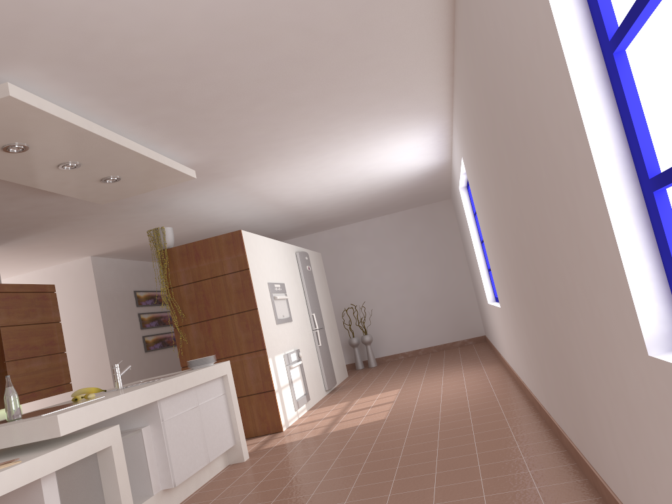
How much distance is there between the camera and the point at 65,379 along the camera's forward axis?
20.8ft

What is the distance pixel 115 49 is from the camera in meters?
2.92

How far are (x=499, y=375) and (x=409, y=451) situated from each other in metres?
2.48

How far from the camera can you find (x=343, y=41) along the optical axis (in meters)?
3.38

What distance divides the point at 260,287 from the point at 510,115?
13.0 ft

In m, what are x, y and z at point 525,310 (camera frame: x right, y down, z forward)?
(1.13, 0.35, 3.48)

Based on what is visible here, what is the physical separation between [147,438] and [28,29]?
2.39 meters

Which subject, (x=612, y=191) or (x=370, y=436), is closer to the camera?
(x=612, y=191)

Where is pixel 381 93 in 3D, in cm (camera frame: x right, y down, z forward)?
(34, -118, 434)

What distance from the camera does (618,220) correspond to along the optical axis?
1.38 m

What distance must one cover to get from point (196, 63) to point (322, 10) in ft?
2.56

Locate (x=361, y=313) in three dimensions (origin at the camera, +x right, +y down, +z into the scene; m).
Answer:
(0.46, 1.08, 10.23)

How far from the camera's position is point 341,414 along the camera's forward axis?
5794mm

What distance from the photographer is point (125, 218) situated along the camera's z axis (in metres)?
6.36

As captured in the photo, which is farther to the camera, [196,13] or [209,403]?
[209,403]

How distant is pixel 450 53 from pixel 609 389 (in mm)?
2719

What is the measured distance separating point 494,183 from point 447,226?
665 centimetres

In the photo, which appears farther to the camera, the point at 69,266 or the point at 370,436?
the point at 69,266

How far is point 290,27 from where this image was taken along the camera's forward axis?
10.1 ft

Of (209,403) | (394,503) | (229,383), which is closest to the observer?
(394,503)

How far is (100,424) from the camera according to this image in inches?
147

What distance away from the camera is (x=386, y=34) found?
134 inches

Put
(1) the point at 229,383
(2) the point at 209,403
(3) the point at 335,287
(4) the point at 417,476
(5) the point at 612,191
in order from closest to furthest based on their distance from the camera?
(5) the point at 612,191
(4) the point at 417,476
(2) the point at 209,403
(1) the point at 229,383
(3) the point at 335,287
